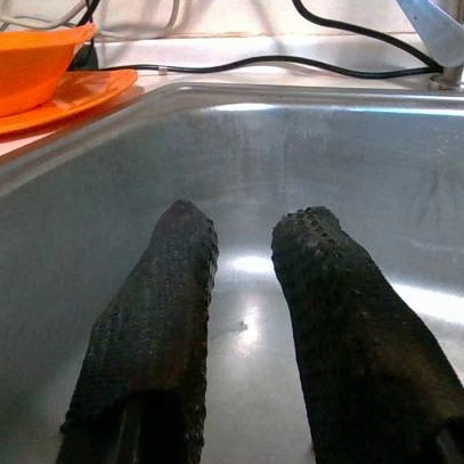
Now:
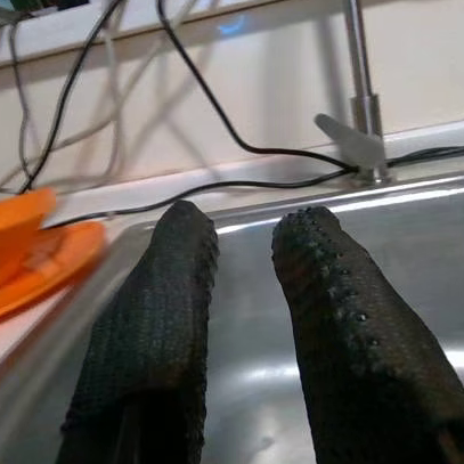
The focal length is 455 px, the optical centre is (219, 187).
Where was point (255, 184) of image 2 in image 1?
[320, 65]
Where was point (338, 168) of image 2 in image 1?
[420, 64]
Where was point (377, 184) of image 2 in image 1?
[461, 90]
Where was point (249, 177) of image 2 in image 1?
[315, 55]
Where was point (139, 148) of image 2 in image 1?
[206, 2]
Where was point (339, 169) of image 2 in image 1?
[421, 65]
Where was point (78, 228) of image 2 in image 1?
[118, 74]
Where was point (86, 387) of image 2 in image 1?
on the gripper
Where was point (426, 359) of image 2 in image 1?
on the gripper
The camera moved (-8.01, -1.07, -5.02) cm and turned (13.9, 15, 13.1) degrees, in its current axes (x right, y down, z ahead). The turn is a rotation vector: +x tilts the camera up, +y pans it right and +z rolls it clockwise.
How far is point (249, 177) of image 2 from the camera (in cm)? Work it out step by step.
Match in image 1: (315, 55)
Lens distortion: small
With the camera's turn undone = (315, 55) rotated by (-13.9, -15, -13.1) degrees = (175, 166)
Parallax in x = 175 - 249 = -74 px
Pixels from centre = 175 - 219 = -44 px
Depth = (focal length * move right - pixels from centre * move ahead) / parallax = (455 * (-8.01) - (-44) * (-5.02)) / (-74) = (-3644.55 - 220.88) / (-74) = -3865.43 / (-74) = 52.2 cm
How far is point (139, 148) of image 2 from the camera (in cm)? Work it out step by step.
Match in image 1: (206, 2)
Lens distortion: small
With the camera's turn undone = (206, 2) rotated by (-13.9, -15, -13.1) degrees = (59, 136)
Parallax in x = 59 - 139 = -80 px
Pixels from centre = 59 - 219 = -160 px
Depth = (focal length * move right - pixels from centre * move ahead) / parallax = (455 * (-8.01) - (-160) * (-5.02)) / (-80) = (-3644.55 - 803.2) / (-80) = -4447.75 / (-80) = 55.6 cm
